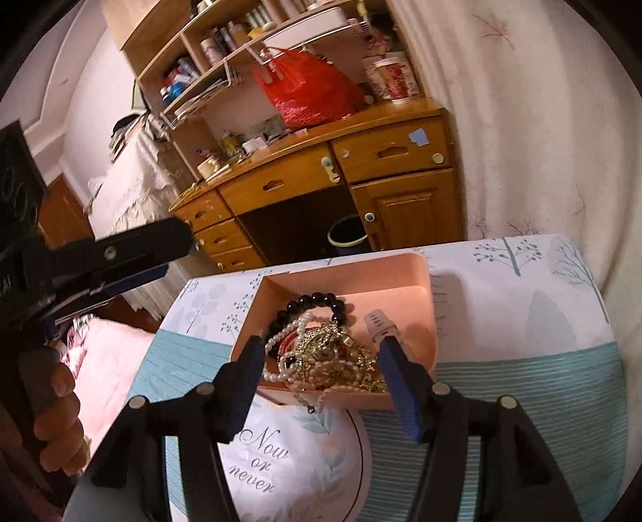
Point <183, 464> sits 0.041 meters from the camera.
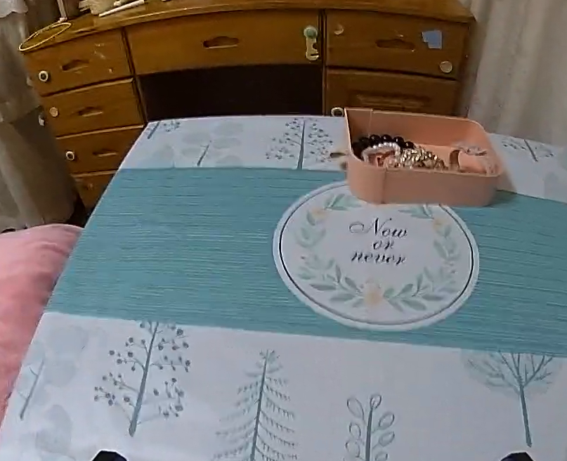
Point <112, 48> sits 1.015 meters from the camera.
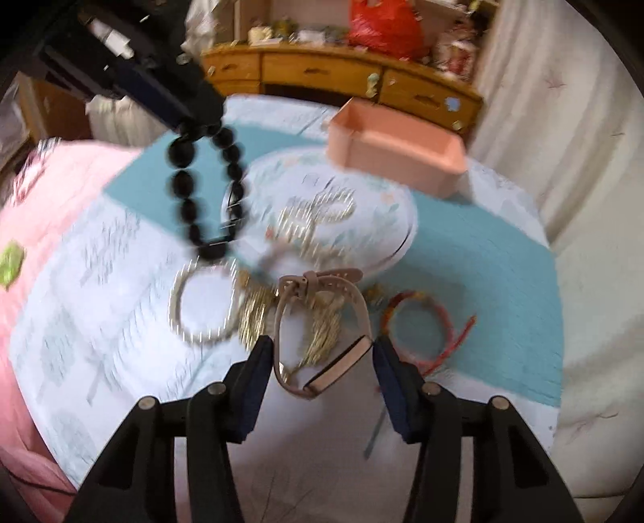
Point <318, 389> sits 0.106 meters from the camera.
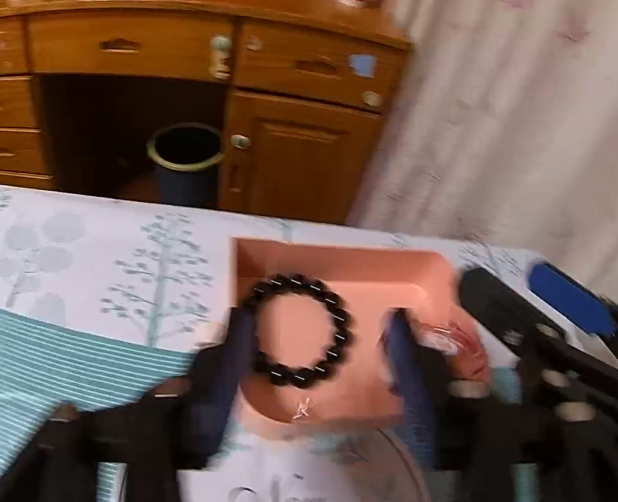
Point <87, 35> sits 0.560 meters from the camera.
